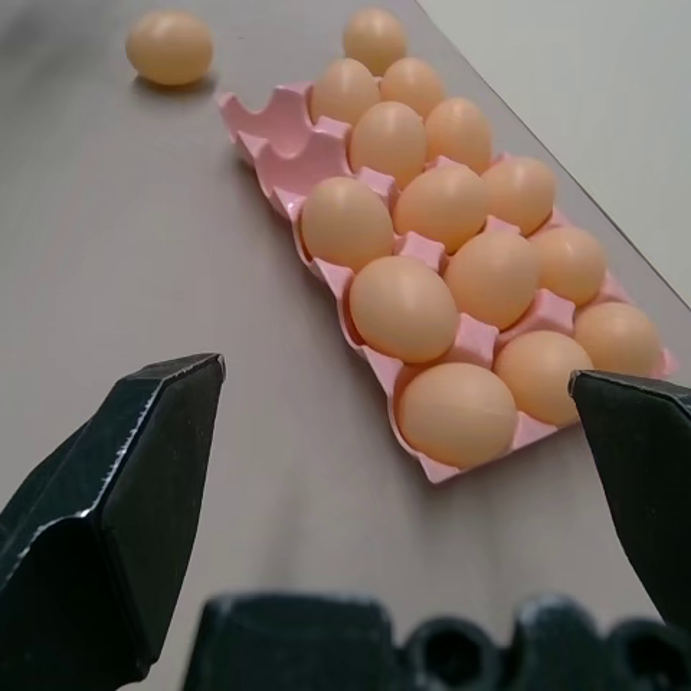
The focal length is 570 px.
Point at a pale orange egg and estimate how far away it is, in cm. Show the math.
Pixel: (389, 136)
Edges: (353, 128), (425, 153)
Apparent size = √((425 − 353)² + (153 − 128)²) = 76 px
Real size ≈ 3.8 cm
Distance from the camera = focal length × real size ÷ apparent size = 570 × 3.8 ÷ 76 = 28.5 cm
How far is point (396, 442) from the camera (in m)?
0.230
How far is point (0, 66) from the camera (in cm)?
31.6
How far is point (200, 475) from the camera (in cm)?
9.0
